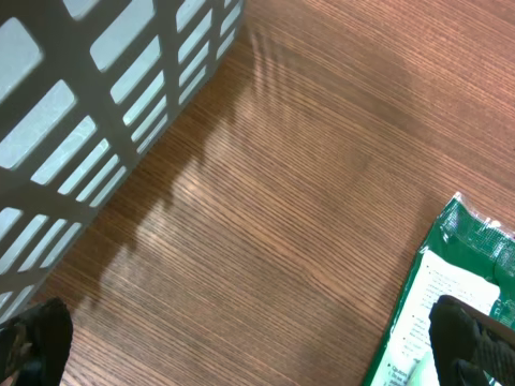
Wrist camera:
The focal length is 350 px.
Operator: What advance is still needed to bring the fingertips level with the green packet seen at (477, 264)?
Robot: 118 millimeters
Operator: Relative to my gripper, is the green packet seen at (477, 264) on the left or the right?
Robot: Right
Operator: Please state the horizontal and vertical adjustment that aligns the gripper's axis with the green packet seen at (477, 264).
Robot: Right 151 millimeters, then down 73 millimeters
